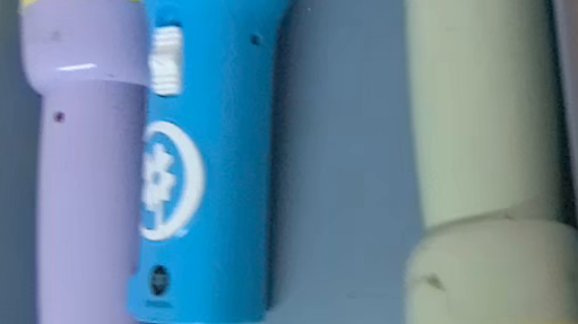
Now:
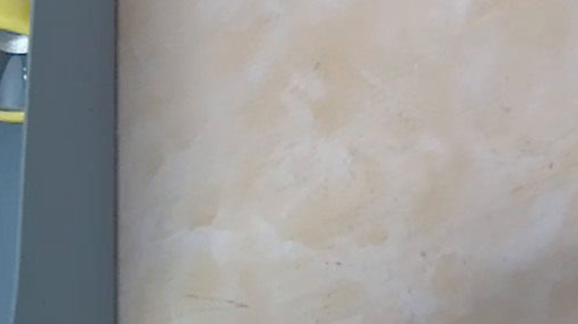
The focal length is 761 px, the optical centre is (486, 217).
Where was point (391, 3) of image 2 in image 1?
out of view
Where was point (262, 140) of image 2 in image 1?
out of view
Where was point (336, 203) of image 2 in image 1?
out of view
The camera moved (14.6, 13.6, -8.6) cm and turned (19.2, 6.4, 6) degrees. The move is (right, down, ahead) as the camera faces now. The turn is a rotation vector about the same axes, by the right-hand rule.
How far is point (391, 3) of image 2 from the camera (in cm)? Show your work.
Same point in image 1: out of view, so can't triangulate
Depth by eye ≈ 23.7 cm
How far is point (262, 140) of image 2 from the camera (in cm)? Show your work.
Same point in image 1: out of view, so can't triangulate
Depth by eye ≈ 23.3 cm
